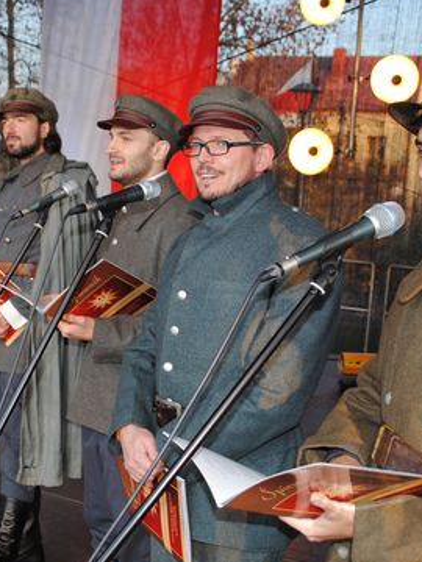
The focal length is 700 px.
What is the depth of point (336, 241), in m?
1.14
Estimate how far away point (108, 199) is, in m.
1.67
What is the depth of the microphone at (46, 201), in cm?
190.1
